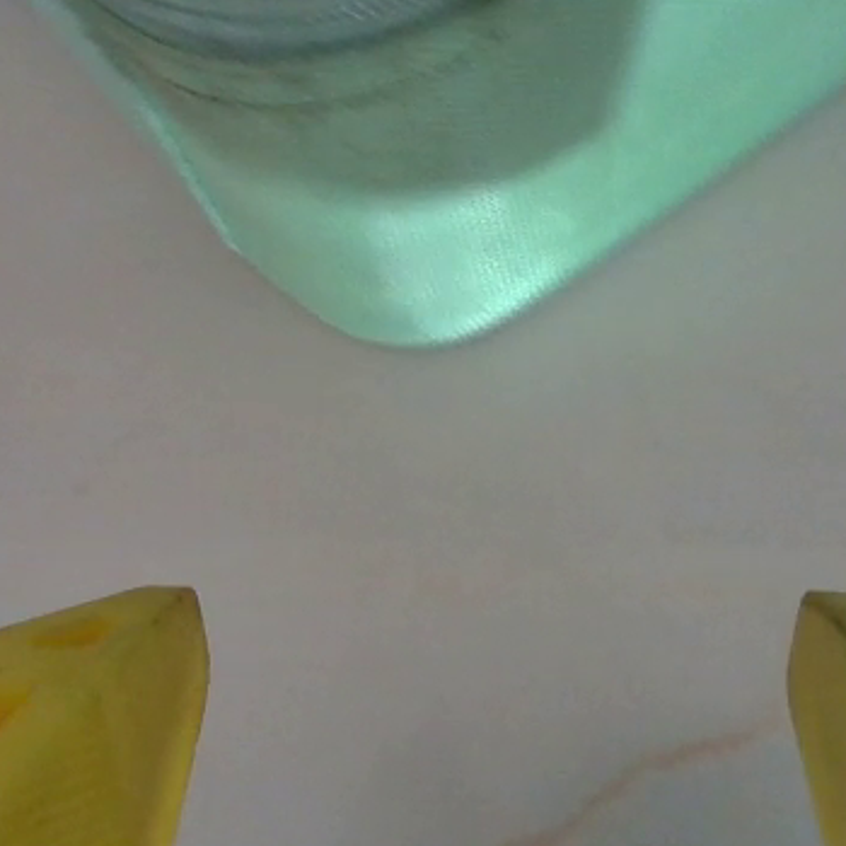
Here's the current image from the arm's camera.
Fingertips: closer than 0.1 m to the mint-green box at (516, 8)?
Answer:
yep
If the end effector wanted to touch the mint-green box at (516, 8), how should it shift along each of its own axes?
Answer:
0.002 m right, then 0.052 m up, then 0.050 m forward
